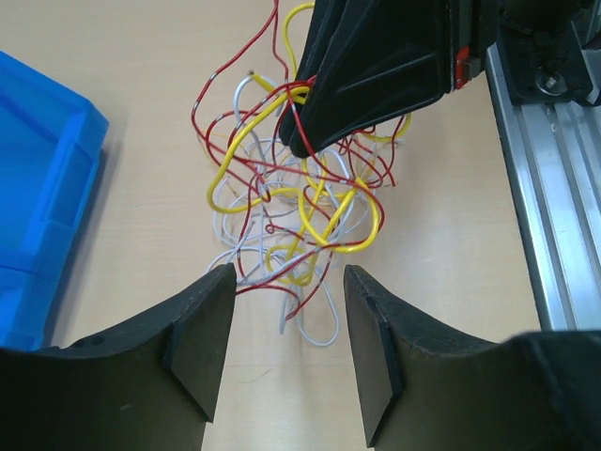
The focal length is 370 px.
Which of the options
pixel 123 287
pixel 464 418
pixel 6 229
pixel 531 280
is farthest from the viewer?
pixel 6 229

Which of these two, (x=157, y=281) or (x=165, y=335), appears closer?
(x=165, y=335)

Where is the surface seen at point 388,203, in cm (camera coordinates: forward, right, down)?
(31.8, 7.4, -2.4)

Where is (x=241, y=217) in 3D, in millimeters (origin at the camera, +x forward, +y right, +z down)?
(324, -54, -12)

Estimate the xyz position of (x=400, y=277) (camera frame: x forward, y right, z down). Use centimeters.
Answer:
(29.5, 7.8, 3.8)

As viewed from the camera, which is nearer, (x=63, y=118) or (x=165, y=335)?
(x=165, y=335)

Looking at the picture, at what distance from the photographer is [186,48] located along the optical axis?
1.311 feet

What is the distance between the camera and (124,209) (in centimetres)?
33.6

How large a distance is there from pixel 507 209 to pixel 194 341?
295 mm

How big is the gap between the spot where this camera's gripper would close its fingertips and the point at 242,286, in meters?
0.162

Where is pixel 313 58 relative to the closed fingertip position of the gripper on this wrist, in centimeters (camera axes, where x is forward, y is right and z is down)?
(2.3, 1.1, -9.7)

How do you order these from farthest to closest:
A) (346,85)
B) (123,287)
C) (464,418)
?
1. (123,287)
2. (346,85)
3. (464,418)

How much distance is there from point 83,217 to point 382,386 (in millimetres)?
342

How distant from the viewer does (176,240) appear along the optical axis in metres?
0.321

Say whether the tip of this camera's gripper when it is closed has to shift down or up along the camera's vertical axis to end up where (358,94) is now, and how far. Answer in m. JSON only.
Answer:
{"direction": "up", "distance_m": 0.081}

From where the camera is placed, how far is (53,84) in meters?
0.291

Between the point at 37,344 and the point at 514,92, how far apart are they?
0.455m

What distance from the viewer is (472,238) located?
30.1 centimetres

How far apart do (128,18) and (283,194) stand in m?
0.300

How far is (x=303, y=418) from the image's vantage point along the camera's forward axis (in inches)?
10.41

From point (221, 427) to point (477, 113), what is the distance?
1.135ft

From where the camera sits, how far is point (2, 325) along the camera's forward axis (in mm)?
249

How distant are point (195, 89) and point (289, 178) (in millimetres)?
148

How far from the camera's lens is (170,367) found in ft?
0.253

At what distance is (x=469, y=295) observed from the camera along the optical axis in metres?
0.285

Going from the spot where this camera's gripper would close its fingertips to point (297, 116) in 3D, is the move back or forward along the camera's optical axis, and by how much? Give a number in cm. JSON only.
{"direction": "forward", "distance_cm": 2.7}

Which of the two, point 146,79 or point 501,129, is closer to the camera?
point 501,129
